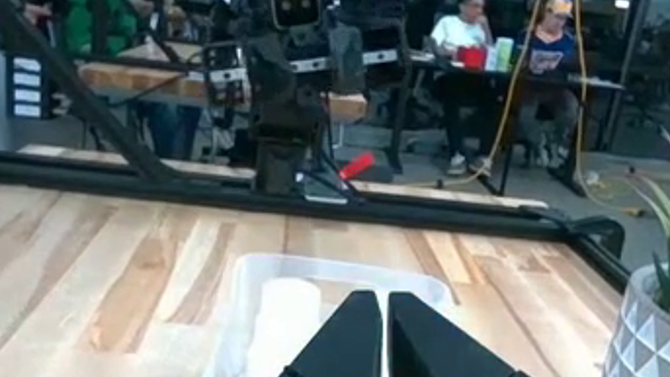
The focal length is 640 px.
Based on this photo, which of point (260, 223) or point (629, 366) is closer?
point (629, 366)

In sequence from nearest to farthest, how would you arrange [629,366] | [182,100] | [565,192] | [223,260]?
[629,366]
[223,260]
[182,100]
[565,192]

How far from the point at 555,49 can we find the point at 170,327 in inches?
133.98

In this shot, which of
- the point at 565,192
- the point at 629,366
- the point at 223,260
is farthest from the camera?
the point at 565,192

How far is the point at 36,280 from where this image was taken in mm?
516

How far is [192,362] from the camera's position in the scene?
0.431 metres

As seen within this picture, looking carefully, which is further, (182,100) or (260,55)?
(182,100)

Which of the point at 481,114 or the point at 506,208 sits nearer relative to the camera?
the point at 506,208

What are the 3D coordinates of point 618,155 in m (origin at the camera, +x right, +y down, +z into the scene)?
(1.785, -0.206, 4.004)

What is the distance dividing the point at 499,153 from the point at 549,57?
0.582m

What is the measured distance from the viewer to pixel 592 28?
12.559ft

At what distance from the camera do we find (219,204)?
0.748 metres

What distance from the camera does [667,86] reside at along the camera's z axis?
12.999ft

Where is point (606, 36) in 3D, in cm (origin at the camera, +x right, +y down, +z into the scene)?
(163.4, -91.3, 385.5)

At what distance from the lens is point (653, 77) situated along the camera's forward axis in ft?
12.978

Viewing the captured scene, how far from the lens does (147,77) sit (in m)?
1.703

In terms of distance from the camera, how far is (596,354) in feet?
1.668

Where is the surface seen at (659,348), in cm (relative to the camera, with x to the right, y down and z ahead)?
(15.6, 7.7, 30.1)

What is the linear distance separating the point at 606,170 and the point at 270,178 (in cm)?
327.1

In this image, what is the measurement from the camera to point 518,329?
535 millimetres

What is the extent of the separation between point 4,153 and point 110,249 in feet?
0.942

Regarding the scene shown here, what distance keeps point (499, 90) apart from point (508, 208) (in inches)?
111.37

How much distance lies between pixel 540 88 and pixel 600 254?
296.3 cm
